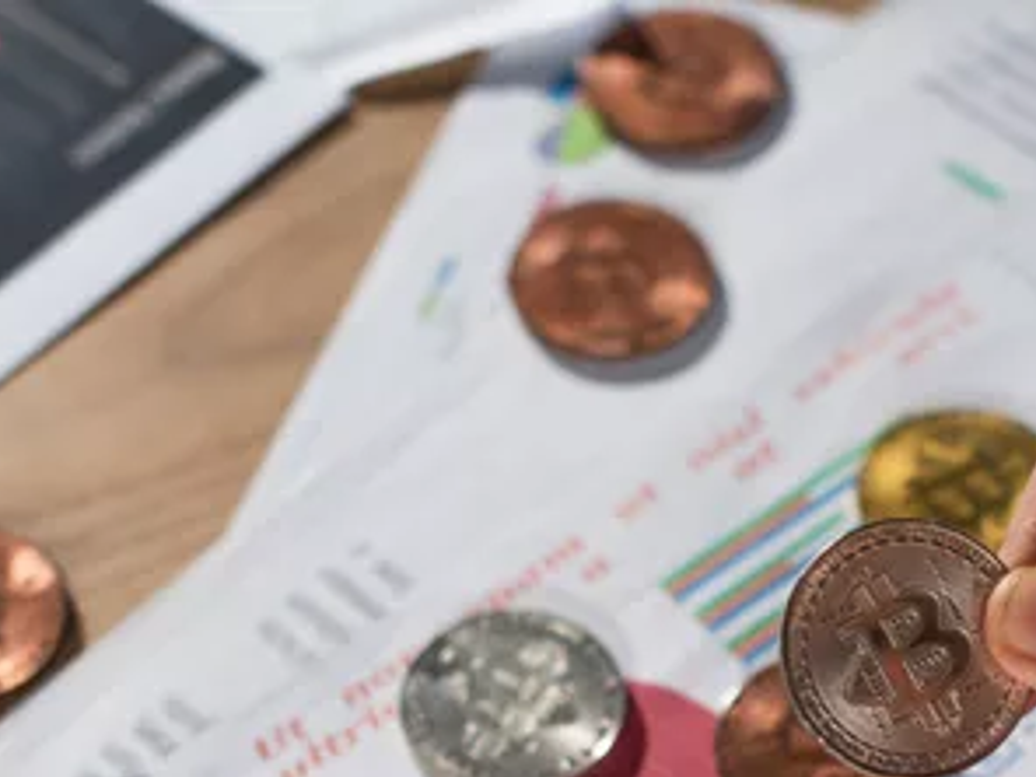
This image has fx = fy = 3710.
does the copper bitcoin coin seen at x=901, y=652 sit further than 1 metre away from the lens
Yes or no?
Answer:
no
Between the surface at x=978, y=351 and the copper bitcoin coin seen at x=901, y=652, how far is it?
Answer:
Close to 0.108 metres.
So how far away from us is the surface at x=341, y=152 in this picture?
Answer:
Somewhere near 0.692 metres.
